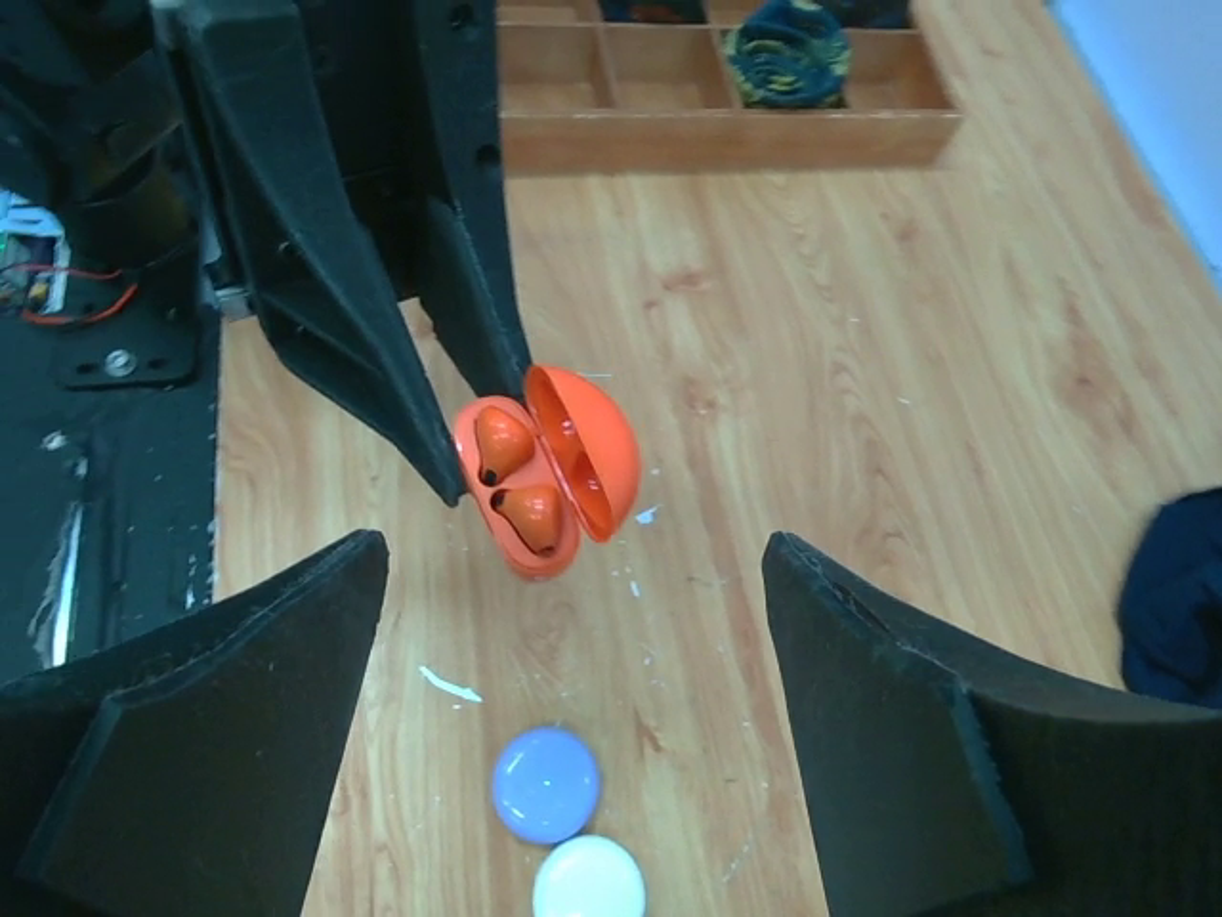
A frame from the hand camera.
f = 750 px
distance from the wooden compartment tray at pixel column 600, row 96 to the orange earbud at pixel column 503, row 438:
0.428 m
the glossy red-orange plastic charging case at pixel column 587, row 453 width, estimated:
0.042 m
object width the orange earbud at pixel column 503, row 438:
0.013 m
camera depth of the wooden compartment tray at pixel column 600, row 96:
0.527 m
